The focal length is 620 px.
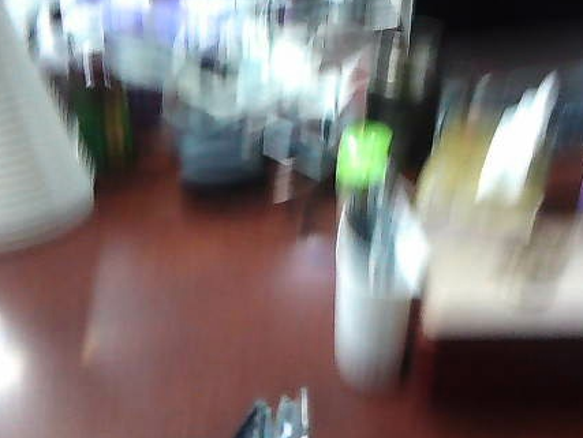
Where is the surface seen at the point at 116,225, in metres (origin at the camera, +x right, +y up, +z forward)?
(-0.173, -0.006, 0.629)

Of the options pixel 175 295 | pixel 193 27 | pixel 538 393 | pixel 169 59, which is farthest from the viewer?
pixel 193 27

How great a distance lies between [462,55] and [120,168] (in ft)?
1.401

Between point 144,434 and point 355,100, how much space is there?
18.76 inches

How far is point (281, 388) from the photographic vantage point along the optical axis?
443 mm

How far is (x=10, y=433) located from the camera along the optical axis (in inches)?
16.63

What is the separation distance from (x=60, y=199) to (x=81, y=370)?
219 mm

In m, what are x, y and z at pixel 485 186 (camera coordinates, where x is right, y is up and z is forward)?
(0.157, 0.026, 0.496)

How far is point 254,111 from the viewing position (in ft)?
2.543

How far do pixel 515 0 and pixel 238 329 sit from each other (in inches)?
19.97

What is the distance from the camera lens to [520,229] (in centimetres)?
43.8

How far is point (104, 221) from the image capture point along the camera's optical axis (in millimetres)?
635

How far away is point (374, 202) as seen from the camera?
452 millimetres

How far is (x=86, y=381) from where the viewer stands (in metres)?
0.458

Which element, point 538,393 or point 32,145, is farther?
point 32,145

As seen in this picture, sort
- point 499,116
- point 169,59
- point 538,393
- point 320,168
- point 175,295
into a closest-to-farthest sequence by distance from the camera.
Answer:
point 538,393, point 175,295, point 499,116, point 320,168, point 169,59

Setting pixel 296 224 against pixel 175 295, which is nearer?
pixel 175 295

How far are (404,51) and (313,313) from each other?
0.978 ft

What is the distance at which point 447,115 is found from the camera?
664 mm

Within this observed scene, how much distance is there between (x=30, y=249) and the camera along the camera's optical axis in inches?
23.60

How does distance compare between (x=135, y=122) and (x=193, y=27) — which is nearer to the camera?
(x=135, y=122)

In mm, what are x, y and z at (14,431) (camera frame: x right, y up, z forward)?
(-178, -137, 423)

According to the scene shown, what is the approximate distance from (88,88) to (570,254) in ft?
1.679
